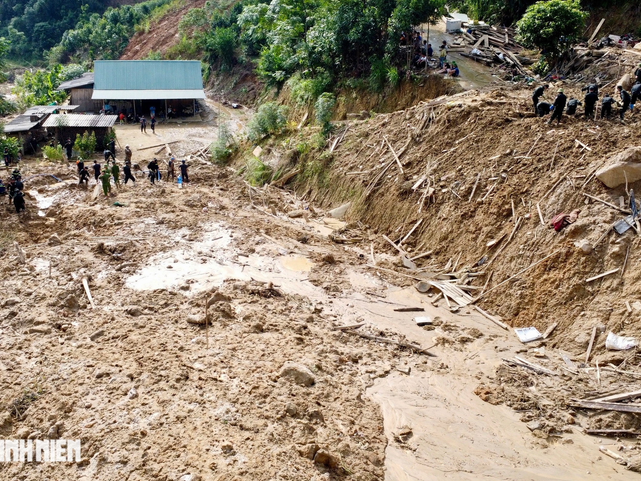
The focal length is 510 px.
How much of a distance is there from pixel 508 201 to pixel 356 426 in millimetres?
7998

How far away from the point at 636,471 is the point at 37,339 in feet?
34.8

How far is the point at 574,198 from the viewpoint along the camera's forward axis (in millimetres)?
12287

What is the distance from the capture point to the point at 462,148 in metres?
15.7

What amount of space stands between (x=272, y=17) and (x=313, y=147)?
46.6 feet

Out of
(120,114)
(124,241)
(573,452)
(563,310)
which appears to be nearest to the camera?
(573,452)

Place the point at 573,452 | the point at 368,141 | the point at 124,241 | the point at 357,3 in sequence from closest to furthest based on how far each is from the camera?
the point at 573,452 < the point at 124,241 < the point at 368,141 < the point at 357,3

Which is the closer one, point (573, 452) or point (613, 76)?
point (573, 452)

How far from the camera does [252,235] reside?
50.2ft

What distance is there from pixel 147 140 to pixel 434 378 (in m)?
22.0

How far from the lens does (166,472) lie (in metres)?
6.83

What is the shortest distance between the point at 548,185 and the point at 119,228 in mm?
12175

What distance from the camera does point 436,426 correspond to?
8.55m

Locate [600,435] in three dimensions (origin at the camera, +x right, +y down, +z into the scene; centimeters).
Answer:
(458, 319, 824)

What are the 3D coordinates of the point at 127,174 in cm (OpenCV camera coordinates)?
(-742, -254, 1975)

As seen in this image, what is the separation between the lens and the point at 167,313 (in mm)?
11150

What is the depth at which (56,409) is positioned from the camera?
7998 mm

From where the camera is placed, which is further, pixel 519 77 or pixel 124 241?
pixel 519 77

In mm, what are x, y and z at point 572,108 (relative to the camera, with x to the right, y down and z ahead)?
(7035, -3701, 14106)

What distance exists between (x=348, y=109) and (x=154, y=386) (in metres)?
17.2

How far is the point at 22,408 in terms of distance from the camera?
8171mm

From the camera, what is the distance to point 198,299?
38.2 ft

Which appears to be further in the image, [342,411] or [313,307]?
[313,307]
